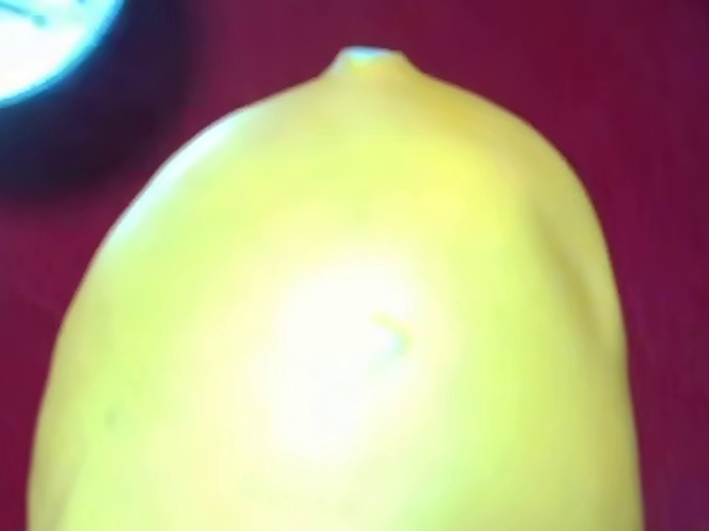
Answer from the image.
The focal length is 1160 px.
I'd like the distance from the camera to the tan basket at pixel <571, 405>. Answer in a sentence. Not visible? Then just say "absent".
absent
